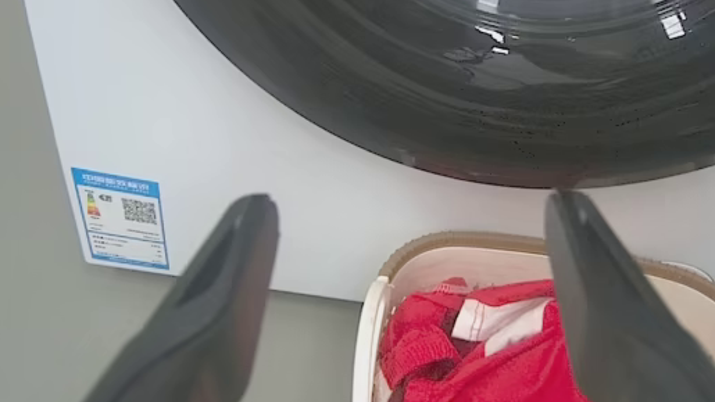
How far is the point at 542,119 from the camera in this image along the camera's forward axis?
16.32 inches

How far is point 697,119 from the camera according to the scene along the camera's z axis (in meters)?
0.396

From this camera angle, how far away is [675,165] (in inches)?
16.24

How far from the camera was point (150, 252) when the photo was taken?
0.595 meters

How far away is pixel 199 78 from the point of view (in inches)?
18.09

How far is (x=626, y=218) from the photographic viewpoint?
49.1 centimetres

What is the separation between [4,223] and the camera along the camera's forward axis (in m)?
0.618

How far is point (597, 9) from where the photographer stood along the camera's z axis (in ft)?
1.270

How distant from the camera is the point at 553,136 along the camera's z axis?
16.50 inches
